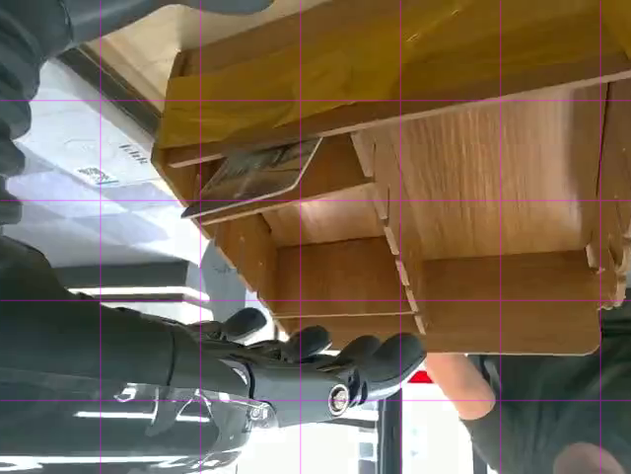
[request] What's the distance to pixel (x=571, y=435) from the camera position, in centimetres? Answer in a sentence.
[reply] That's 78.6 centimeters.
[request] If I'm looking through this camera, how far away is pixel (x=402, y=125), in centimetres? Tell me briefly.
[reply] 21.4 centimeters from the camera.
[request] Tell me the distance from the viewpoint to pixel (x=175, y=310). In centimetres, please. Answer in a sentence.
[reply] The depth is 311.8 centimeters.
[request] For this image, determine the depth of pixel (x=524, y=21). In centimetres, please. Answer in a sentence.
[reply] I'd say 15.7 centimeters.
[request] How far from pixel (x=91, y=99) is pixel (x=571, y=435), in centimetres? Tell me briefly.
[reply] Around 92.7 centimeters, point to point.
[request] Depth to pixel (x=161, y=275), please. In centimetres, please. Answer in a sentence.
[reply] Pixel (x=161, y=275) sits about 319.6 centimeters away.
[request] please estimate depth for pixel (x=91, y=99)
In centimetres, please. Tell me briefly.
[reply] About 22.9 centimeters from the camera.
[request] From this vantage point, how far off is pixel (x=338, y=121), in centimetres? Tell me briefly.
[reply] 17.0 centimeters or so.
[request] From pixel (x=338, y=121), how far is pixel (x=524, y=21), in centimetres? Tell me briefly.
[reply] ~7.6 centimeters
